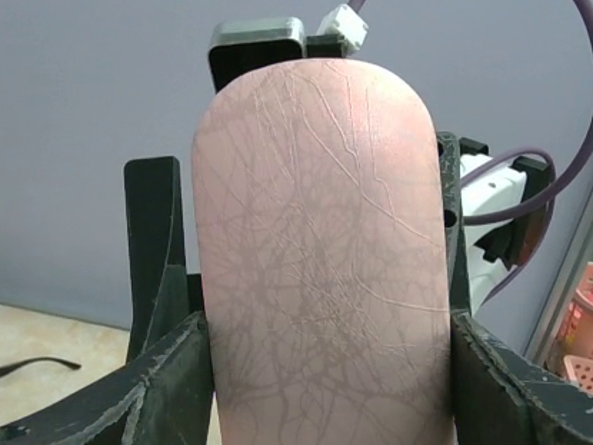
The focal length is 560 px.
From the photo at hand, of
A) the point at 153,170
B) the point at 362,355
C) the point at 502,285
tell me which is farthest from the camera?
the point at 502,285

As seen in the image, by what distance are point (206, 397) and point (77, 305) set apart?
2.780 feet

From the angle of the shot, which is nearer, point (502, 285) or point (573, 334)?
point (502, 285)

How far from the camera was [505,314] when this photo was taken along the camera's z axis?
852 mm

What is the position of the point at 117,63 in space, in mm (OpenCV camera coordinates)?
(-244, -216, 795)

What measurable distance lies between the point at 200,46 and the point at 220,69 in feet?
1.814

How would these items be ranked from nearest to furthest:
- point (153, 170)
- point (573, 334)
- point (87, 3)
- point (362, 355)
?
point (362, 355), point (153, 170), point (87, 3), point (573, 334)

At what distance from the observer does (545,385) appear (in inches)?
3.59

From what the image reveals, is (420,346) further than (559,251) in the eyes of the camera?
No

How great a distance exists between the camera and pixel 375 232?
4.98 inches

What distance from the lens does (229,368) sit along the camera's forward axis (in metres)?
0.136

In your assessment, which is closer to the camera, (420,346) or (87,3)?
(420,346)

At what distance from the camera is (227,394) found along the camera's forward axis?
138mm

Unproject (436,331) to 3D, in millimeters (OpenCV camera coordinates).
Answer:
(34, 26, 130)

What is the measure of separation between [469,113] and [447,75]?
0.060 metres

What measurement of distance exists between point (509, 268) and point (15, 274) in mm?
789

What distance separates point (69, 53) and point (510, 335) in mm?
776

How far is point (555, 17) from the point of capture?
0.698 metres

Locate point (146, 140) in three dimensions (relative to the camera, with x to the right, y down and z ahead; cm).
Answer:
(-21.5, -11.6, 82.9)

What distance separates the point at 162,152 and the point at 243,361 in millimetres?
735

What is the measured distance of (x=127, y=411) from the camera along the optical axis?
0.279 ft

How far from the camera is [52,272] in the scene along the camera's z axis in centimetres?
93.7

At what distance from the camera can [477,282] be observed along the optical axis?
21.68 inches
